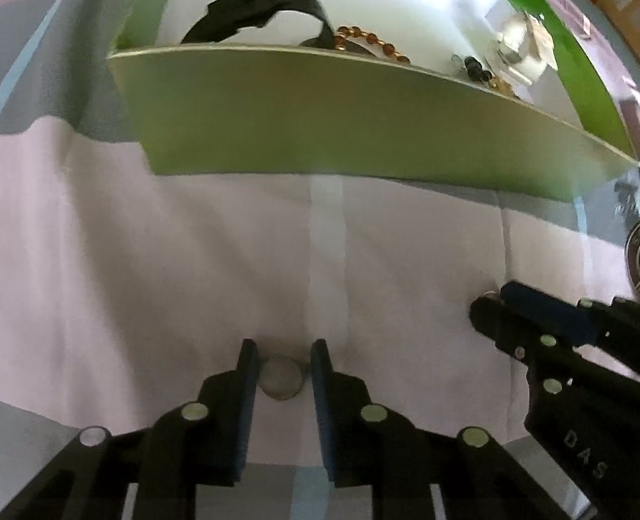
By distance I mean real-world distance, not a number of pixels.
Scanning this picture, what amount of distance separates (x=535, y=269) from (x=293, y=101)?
0.164 metres

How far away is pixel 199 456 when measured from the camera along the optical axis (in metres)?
0.065

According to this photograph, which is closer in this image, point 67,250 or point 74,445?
point 74,445

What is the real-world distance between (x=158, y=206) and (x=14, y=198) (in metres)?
0.074

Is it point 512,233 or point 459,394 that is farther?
point 512,233

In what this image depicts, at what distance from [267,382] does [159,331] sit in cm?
4.4

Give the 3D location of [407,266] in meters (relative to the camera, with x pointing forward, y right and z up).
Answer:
(0.145, 0.038, -0.003)

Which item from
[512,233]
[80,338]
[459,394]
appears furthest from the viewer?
[512,233]

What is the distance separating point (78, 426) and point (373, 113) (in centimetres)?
15.6

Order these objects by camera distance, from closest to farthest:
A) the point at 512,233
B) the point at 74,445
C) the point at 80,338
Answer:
1. the point at 74,445
2. the point at 80,338
3. the point at 512,233

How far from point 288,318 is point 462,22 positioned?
0.904 feet

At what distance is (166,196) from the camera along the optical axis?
12.4cm

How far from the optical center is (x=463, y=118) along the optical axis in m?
0.105

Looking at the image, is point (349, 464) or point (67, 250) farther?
point (67, 250)

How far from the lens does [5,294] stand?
0.094 m

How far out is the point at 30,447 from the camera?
0.082m

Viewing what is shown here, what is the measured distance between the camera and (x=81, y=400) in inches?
3.75

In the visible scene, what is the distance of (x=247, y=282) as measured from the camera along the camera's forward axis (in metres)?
0.125

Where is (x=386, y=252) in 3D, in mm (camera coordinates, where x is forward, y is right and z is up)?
(144, 29, 3)

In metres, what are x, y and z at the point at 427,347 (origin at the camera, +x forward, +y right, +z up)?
(0.139, 0.048, -0.038)

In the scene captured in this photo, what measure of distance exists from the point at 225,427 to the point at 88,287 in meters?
0.078

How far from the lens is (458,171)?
14.9 centimetres

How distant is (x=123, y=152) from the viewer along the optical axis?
0.402ft
